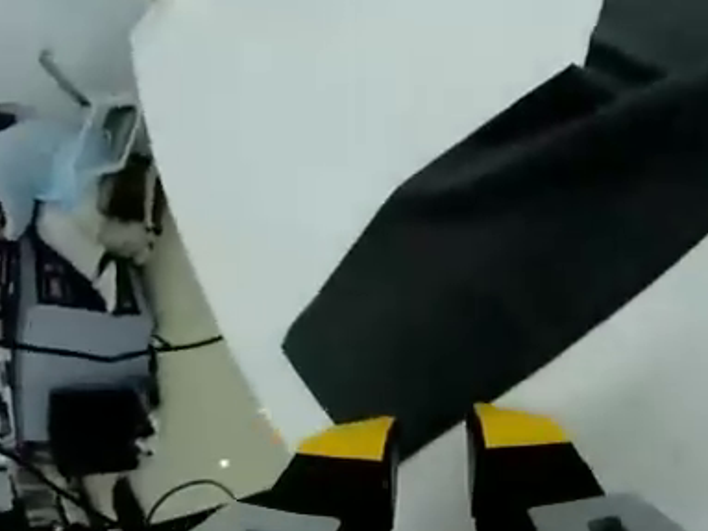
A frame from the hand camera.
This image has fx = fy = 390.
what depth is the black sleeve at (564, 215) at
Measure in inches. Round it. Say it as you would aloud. five inches
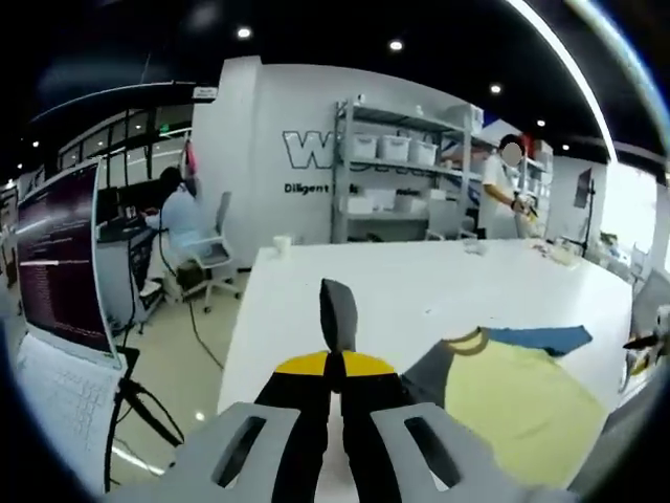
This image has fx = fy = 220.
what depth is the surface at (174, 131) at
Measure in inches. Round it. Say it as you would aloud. eighty-six inches
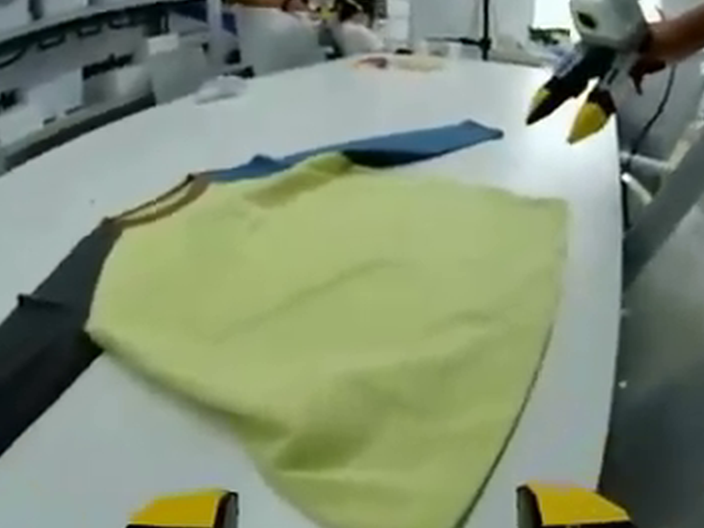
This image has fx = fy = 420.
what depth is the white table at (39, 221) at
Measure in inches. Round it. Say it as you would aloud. eighteen inches
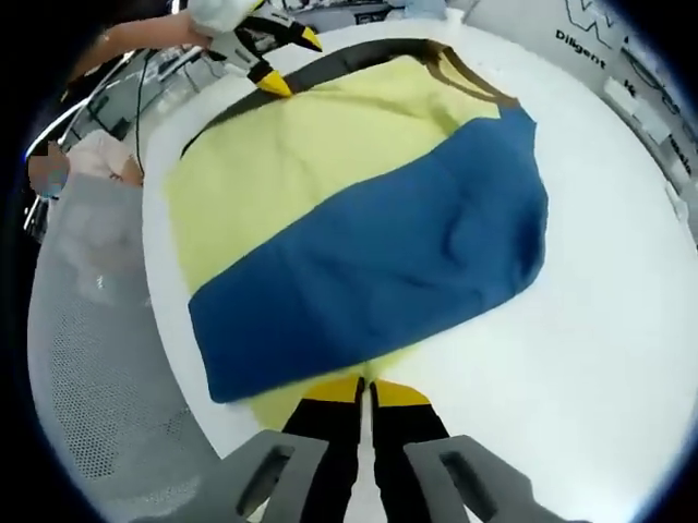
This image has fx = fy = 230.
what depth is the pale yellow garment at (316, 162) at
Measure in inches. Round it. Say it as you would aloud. seven inches
